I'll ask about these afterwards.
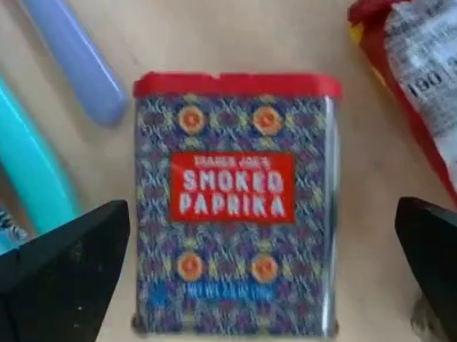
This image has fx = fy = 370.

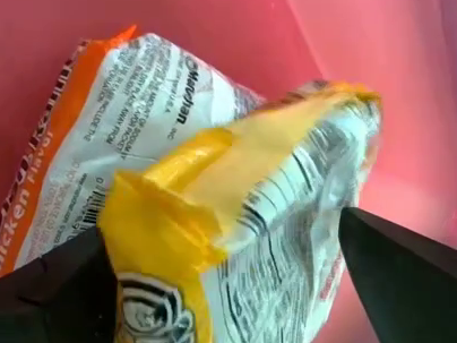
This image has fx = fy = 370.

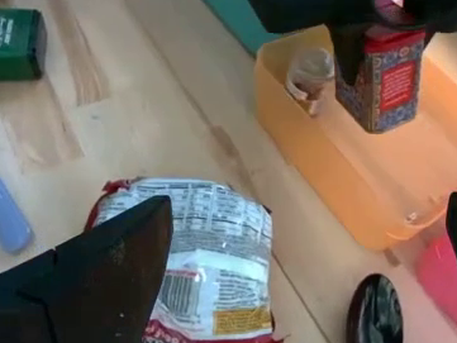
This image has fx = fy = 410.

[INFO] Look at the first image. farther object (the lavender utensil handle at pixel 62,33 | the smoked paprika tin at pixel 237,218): The lavender utensil handle.
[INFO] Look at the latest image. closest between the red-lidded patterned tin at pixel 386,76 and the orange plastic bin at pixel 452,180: The red-lidded patterned tin.
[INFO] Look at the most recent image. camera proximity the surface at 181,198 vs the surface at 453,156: The surface at 181,198.
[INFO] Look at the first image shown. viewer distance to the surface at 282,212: 0.112 m.
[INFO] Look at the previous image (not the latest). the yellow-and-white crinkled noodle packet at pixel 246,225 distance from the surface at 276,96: 0.108 m.
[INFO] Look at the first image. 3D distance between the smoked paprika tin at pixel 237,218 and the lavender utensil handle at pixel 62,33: 0.109 m.
